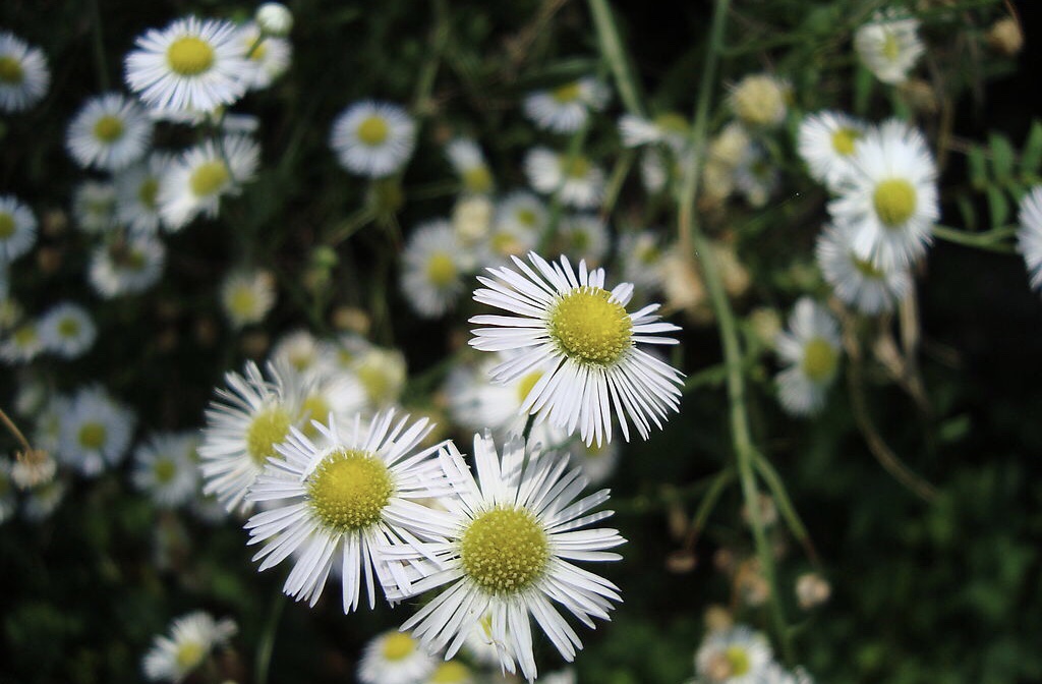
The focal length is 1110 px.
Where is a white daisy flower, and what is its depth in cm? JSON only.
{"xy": [578, 348], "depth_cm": 8.7}
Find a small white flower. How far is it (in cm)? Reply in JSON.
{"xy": [346, 503], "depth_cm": 8.6}
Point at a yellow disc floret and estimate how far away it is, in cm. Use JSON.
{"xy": [505, 550], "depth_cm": 8.4}
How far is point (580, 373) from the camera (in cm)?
8.8
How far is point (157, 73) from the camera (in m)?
0.11
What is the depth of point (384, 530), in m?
0.09
